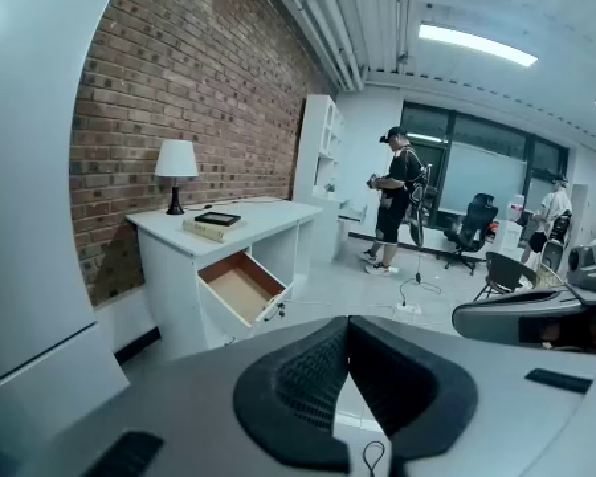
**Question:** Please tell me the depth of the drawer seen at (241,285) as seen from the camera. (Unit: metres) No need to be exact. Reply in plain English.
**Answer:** Measured from the camera, the drawer seen at (241,285) is 1.0 m away.

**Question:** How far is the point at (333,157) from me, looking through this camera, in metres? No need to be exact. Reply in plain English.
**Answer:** In camera coordinates, the point at (333,157) has a depth of 2.6 m.

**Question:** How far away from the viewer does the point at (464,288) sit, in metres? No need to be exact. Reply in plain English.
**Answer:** Relative to the camera, the point at (464,288) sits at a depth of 1.9 m.

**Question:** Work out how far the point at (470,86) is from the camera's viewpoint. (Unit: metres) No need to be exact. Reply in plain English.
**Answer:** In camera coordinates, the point at (470,86) has a depth of 1.9 m.

